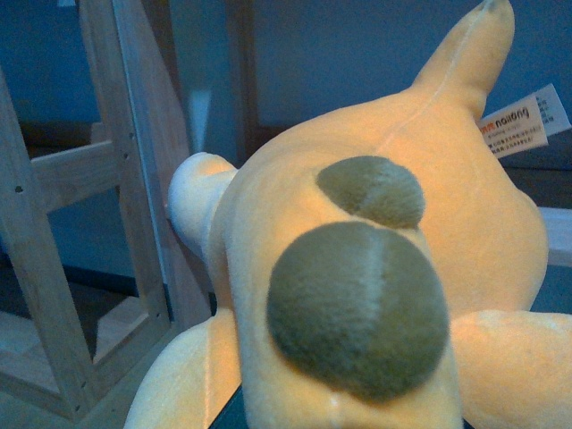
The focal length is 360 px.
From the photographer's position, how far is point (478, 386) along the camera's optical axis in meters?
0.094

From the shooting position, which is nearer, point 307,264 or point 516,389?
point 307,264

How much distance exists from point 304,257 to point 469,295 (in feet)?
0.234

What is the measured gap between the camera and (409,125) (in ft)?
0.386

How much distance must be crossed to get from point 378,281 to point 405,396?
0.020m

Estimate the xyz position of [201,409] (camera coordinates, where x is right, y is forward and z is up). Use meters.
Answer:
(-0.023, 0.096, -0.052)

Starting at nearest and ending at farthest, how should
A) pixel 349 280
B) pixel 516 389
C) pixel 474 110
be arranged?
pixel 349 280 < pixel 516 389 < pixel 474 110

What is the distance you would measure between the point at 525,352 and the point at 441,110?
8.2cm

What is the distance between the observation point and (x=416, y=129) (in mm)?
118

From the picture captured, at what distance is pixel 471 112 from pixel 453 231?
0.060 meters

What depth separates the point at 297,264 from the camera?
61 millimetres

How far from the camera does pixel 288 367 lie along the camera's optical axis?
0.061 m

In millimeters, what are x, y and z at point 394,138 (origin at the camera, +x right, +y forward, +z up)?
(34, 113, 26)

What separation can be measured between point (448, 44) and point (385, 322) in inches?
5.14

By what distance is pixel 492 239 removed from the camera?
111 millimetres

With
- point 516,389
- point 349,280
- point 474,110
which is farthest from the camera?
point 474,110

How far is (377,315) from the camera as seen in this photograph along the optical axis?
5.4cm

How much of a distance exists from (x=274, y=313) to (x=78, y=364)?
699 mm

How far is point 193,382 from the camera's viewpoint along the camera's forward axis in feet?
0.333

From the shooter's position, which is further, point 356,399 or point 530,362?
point 530,362

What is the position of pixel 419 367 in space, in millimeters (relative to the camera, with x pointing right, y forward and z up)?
(21, 55, -23)

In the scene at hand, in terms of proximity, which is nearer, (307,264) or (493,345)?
(307,264)

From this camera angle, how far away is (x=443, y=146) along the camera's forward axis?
0.117 m
